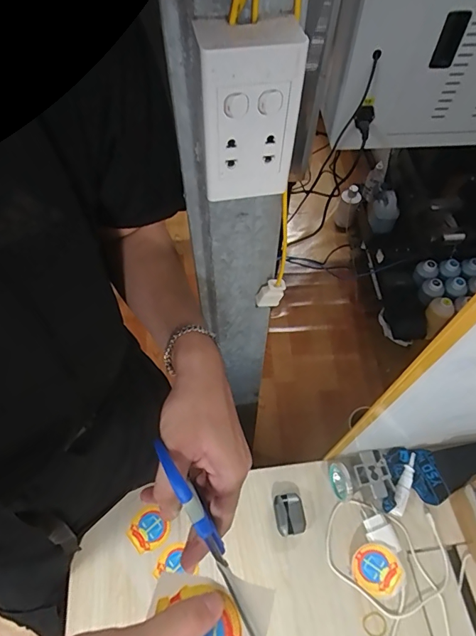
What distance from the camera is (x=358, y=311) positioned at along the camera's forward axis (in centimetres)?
181.1

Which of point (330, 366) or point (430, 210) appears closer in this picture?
point (430, 210)

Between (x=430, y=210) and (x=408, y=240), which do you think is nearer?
(x=430, y=210)

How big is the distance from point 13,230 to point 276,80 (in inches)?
7.96

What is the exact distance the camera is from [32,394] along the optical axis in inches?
14.51

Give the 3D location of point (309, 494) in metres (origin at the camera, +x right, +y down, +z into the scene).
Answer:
(0.120, 0.296, 0.696)

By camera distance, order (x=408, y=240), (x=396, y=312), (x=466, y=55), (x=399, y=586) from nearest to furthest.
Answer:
(x=399, y=586) → (x=466, y=55) → (x=408, y=240) → (x=396, y=312)

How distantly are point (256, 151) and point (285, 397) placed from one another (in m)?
1.38

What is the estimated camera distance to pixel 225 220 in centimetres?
43.5

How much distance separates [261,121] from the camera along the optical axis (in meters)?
0.29

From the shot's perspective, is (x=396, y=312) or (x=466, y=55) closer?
(x=466, y=55)

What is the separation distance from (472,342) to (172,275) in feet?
2.20

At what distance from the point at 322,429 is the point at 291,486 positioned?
86.2 cm

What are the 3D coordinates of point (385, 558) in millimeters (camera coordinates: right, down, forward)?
(223, 363, 628)

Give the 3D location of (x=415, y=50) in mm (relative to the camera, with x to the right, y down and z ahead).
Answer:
(395, -592, 921)

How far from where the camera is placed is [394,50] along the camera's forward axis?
0.97 meters

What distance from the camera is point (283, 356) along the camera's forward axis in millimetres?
1706

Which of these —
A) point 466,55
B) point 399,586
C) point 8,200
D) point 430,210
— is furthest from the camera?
point 430,210

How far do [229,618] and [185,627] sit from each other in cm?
3.6

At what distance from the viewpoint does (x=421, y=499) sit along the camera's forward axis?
686 millimetres

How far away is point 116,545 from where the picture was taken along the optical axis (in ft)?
2.20

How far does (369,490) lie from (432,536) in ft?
0.37

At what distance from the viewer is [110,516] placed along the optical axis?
2.272ft
